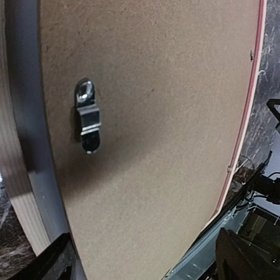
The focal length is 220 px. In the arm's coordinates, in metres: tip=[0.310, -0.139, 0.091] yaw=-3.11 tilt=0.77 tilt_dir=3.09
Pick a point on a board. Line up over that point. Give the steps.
Board: at (154, 103)
Where the gripper would land: (89, 192)
Offset right in the image ≈ 0.062 m
Offset up in the image ≈ 0.038 m
Image right, in the arm's axes = (cos(yaw), sin(yaw)) = (cos(-3.11), sin(-3.11)) = (-1.000, -0.032)
Image up, in the arm's axes = (-sin(yaw), cos(yaw)) = (0.032, -1.000)
Move = offset right × image right + offset up × image up = 0.062 × (-1.000, -0.032) + 0.038 × (0.032, -1.000) = (-0.061, -0.040) m
Goal = tip + move = (0.310, -0.139) + (-0.061, -0.040) = (0.249, -0.179) m
Distance to move = √((-0.061)² + (-0.040)²) = 0.073 m
Lined up before moving (within 0.02 m)? 0.073 ≥ 0.02, so no
